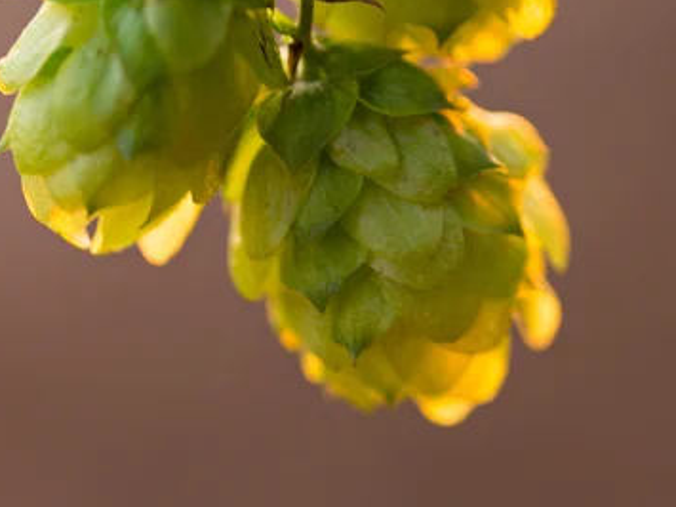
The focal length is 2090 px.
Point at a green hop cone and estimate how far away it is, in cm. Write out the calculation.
Position in the image: (397, 235)
Endpoints: (298, 82), (496, 395)
Apparent span = √((496 − 298)² + (395 − 82)²) = 370 px
Physical span ≈ 4.0 cm
Distance from the camera = focal length × physical span / apparent span = 2090 × 4.0 / 370 = 22.6 cm
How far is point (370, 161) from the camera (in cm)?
22.3
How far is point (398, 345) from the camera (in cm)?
23.1
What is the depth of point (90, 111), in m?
0.202
